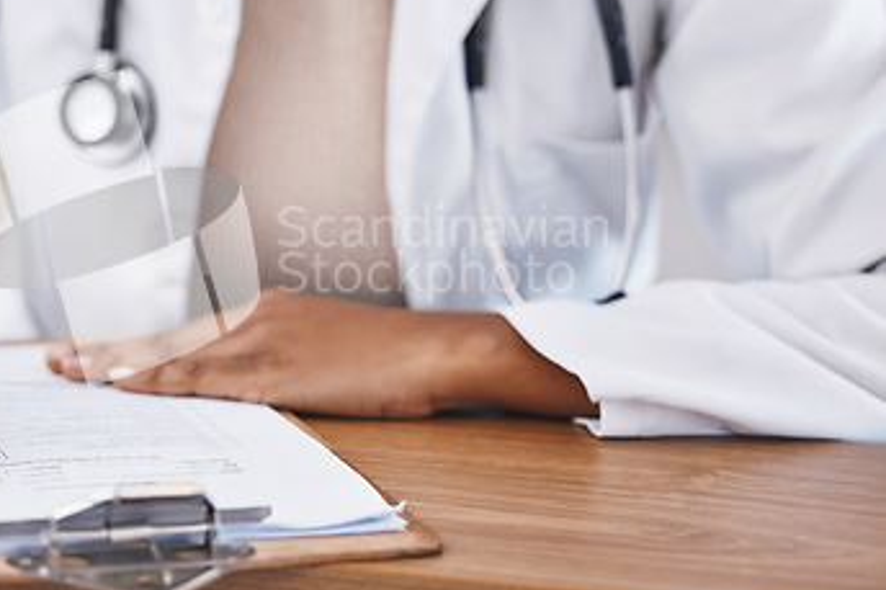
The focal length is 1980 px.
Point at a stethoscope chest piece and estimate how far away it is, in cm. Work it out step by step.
Pixel: (109, 112)
Edges: (106, 163), (109, 55)
Span in the image = √((109 - 106)² + (163 - 55)²) = 108 px
Actual span ≈ 4.5 cm
Distance = focal length × actual span / span in the image = 1980 × 4.5 / 108 = 82.5 cm
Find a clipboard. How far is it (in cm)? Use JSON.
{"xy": [1, 562], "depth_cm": 65.3}
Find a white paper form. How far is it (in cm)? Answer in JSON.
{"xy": [60, 465], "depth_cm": 74.4}
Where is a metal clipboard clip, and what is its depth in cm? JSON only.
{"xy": [130, 542], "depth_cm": 65.5}
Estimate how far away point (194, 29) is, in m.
1.128
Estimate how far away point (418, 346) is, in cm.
89.8
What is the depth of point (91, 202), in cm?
74.9
